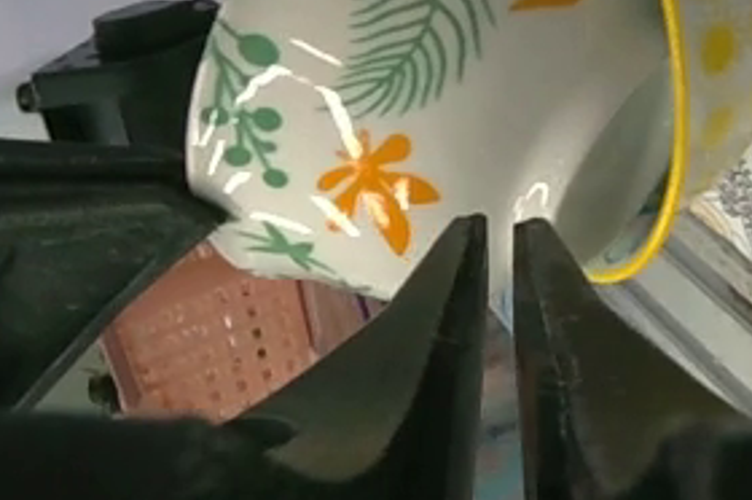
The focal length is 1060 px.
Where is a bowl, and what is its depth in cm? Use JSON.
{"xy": [444, 6], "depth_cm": 17.4}
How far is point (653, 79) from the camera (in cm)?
18.3
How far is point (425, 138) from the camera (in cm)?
17.5
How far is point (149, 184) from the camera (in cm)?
19.0
